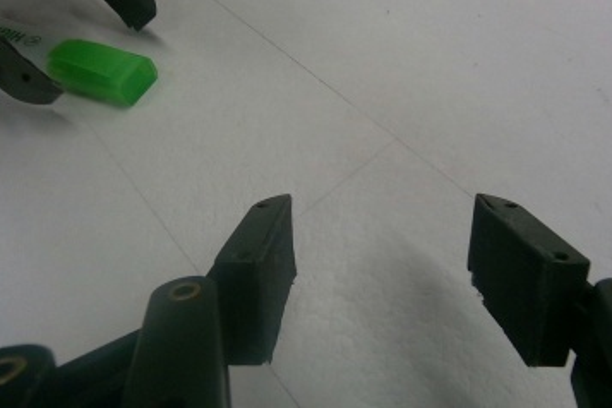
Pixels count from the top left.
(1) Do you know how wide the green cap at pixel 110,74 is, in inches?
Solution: 0.9in
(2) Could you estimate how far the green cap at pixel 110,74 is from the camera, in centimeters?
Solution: 15.8cm
